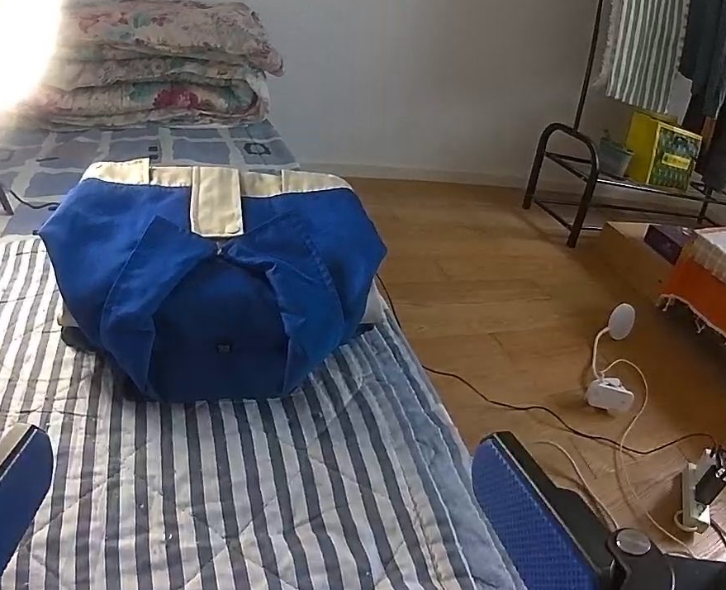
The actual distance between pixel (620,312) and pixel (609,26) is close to 1.1 m.
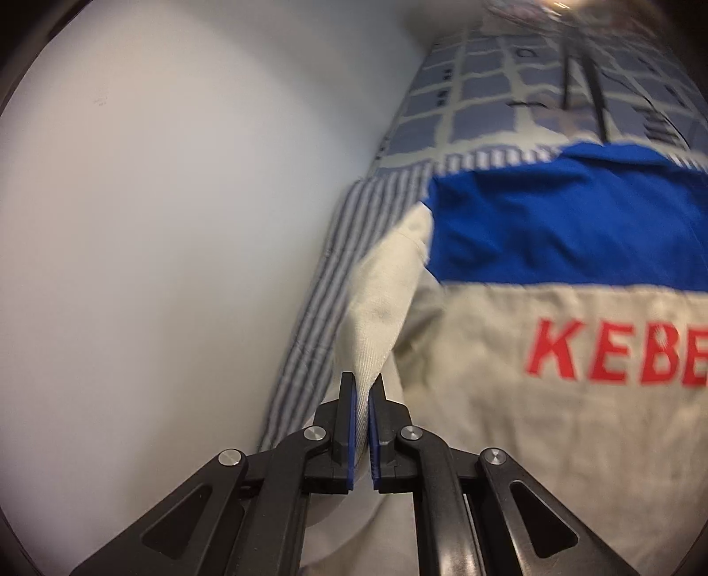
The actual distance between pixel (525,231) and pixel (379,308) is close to 0.2 m.
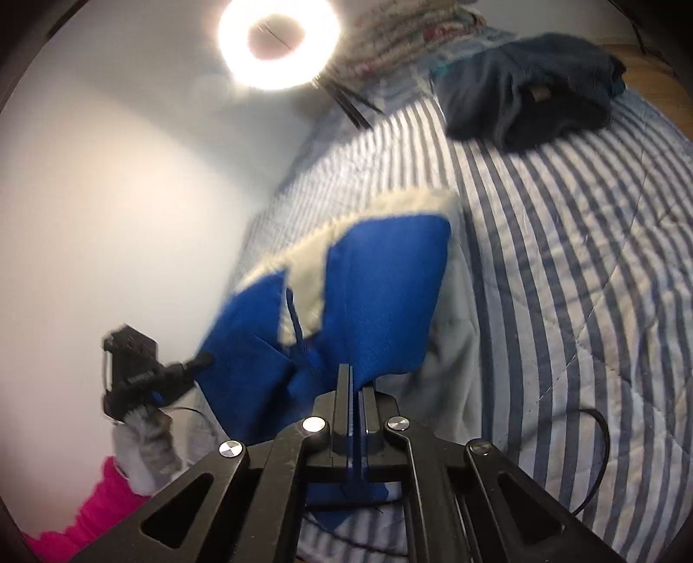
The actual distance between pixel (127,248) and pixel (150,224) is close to 0.1 m.
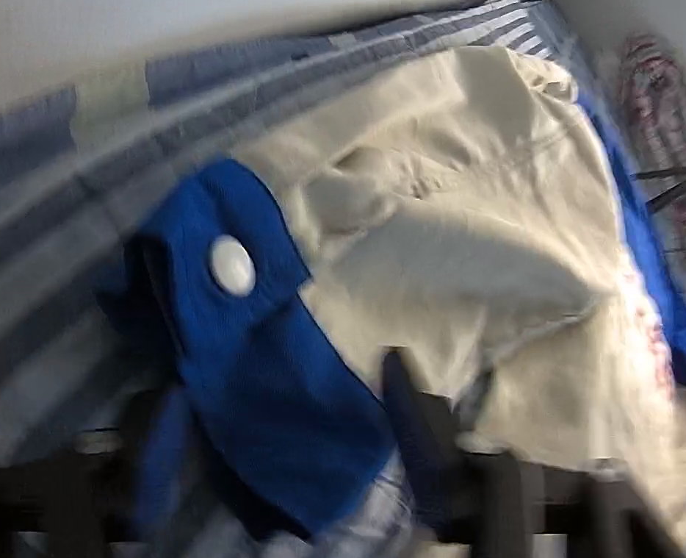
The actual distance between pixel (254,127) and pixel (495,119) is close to 0.2 m.
